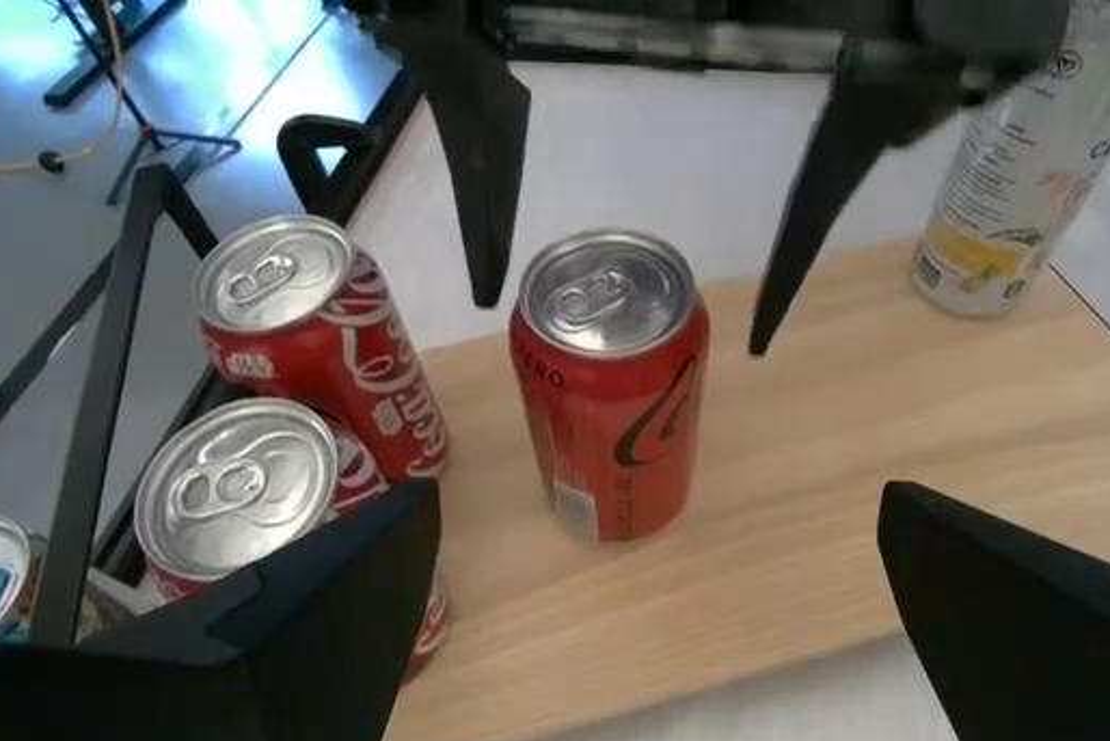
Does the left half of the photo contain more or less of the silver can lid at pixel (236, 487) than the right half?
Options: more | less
more
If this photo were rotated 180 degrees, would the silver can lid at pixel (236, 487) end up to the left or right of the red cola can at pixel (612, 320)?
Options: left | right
right
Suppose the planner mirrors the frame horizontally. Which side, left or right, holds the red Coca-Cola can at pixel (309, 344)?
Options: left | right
right
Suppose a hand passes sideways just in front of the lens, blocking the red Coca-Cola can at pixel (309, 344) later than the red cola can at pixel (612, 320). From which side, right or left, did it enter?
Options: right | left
right
